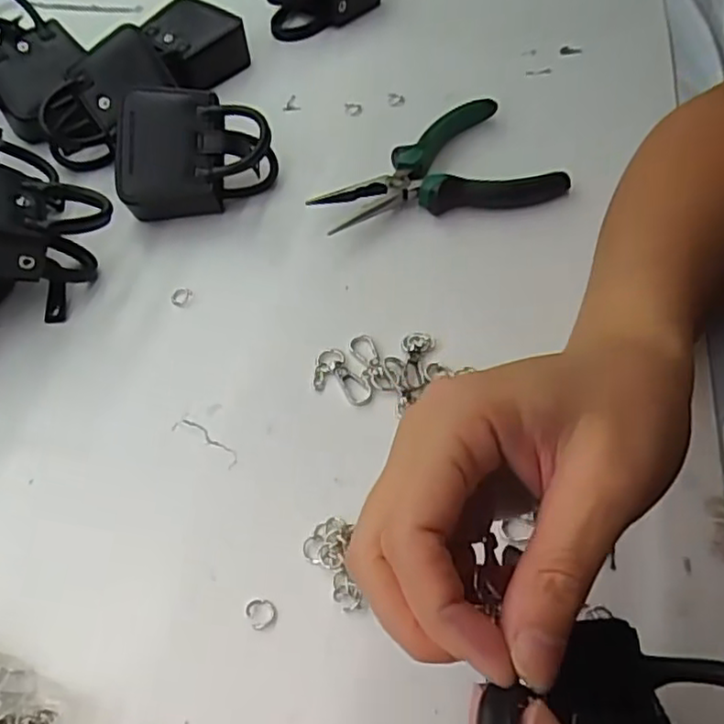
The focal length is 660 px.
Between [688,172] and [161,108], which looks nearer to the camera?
[688,172]

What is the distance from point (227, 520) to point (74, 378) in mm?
130

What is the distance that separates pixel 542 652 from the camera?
0.528ft

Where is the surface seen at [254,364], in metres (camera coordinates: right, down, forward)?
(-0.061, 0.001, 0.368)

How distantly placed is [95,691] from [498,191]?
0.349 m

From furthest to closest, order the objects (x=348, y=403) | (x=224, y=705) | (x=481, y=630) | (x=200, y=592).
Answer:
(x=348, y=403) > (x=200, y=592) > (x=224, y=705) > (x=481, y=630)

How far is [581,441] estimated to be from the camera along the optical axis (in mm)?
182

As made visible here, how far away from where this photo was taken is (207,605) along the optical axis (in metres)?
0.287

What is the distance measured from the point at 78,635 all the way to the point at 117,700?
0.035 metres

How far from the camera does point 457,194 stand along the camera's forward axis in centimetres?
41.9

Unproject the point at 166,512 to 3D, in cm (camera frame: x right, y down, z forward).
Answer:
(-9.6, 7.4, 31.7)

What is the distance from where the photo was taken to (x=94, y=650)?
277 millimetres

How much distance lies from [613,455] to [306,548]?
0.530 ft

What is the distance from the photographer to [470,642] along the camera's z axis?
6.30 inches

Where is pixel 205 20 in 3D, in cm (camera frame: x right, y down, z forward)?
(-12.2, -26.5, 51.5)

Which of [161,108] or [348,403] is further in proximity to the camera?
[161,108]

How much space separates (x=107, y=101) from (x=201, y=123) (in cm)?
8.3

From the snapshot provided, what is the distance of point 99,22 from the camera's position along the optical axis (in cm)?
60.8

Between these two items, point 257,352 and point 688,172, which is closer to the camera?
point 688,172

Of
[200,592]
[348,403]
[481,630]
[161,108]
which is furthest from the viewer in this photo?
[161,108]

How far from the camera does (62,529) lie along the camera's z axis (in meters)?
0.313

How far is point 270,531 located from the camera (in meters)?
0.309

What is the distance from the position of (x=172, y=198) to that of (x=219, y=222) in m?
0.034
